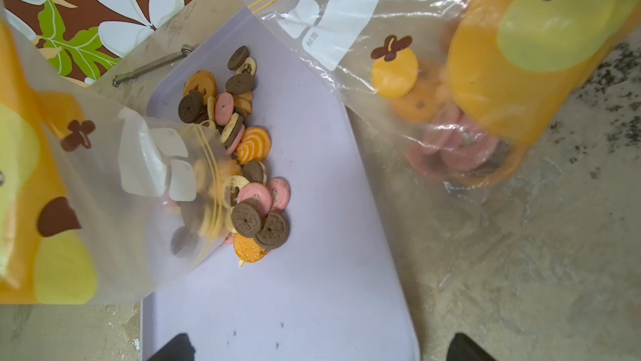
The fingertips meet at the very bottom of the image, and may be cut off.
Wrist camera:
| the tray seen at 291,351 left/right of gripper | Left. |
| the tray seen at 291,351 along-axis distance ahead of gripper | 6.7 centimetres. |
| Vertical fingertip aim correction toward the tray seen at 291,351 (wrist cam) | Down. |
